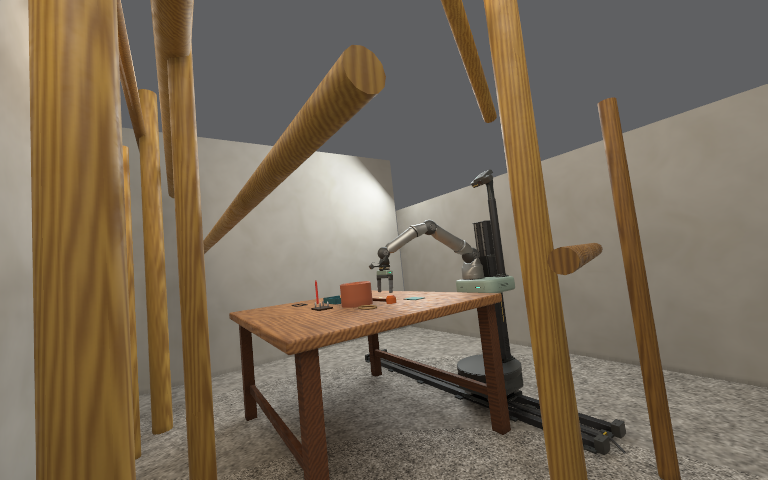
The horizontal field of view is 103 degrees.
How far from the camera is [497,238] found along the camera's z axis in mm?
2054

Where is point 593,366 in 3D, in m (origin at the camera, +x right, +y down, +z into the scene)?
(1.670, 1.008, 2.466)

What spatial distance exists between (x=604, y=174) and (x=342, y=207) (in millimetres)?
2988

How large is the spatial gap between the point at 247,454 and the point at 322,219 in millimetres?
2819

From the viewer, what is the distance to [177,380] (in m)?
3.071

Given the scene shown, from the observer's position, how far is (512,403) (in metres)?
1.949

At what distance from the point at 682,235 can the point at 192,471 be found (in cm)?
303.5

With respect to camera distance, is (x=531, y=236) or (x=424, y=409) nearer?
(x=531, y=236)

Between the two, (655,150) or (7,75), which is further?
(655,150)

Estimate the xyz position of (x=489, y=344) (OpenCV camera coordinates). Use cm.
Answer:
(58.5, 58.0, 171.7)

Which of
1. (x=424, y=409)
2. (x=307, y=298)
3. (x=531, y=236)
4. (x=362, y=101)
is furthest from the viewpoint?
(x=307, y=298)

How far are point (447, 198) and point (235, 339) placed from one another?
2.994 m

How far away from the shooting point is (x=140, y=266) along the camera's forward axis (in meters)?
3.021

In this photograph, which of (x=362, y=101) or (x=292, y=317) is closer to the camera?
(x=362, y=101)

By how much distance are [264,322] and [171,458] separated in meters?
1.054

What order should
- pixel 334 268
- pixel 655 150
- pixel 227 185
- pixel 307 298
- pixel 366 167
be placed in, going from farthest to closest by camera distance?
pixel 366 167 > pixel 334 268 > pixel 307 298 > pixel 227 185 > pixel 655 150

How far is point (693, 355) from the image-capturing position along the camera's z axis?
2134 millimetres

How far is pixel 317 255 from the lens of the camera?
13.253 ft

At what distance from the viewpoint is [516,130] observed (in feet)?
3.108

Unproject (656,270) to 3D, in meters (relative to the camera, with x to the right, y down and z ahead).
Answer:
(2.006, 0.225, 2.278)

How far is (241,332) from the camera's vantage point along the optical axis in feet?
7.207

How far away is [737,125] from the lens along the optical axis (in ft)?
6.311

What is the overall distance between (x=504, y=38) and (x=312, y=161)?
3.490 meters
